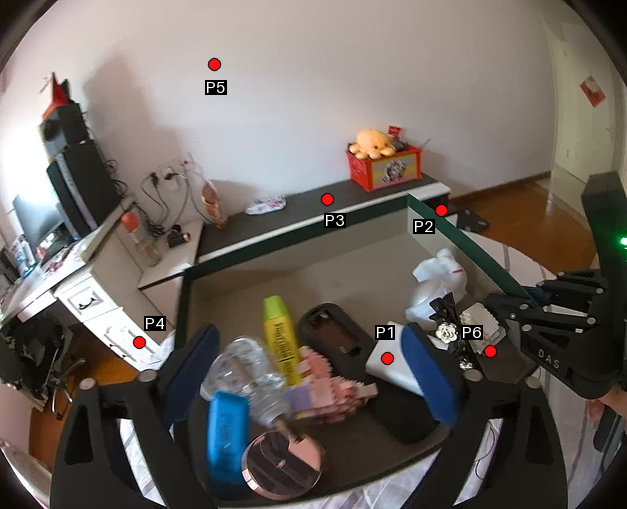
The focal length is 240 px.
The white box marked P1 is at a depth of 0.142 m.
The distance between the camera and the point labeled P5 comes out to 0.727 m.
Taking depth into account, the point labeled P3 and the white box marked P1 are 0.977 m apart.
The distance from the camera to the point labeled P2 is 1.011 m.
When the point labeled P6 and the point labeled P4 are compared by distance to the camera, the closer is the point labeled P6.
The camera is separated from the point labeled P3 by 1.063 m.
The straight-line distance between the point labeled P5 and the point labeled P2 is 1.231 m.
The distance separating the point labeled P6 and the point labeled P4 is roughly 1.137 m.
